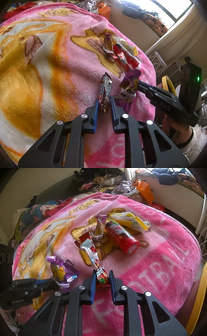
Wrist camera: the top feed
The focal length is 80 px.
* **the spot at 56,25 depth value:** 17.5cm.
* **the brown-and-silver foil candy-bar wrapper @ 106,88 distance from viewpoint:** 12.5cm.
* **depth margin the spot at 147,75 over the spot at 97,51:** 7.9cm.
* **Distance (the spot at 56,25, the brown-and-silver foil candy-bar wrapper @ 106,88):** 25.4cm.
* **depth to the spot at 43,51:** 10.7cm.
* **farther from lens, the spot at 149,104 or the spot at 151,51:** The spot at 151,51.
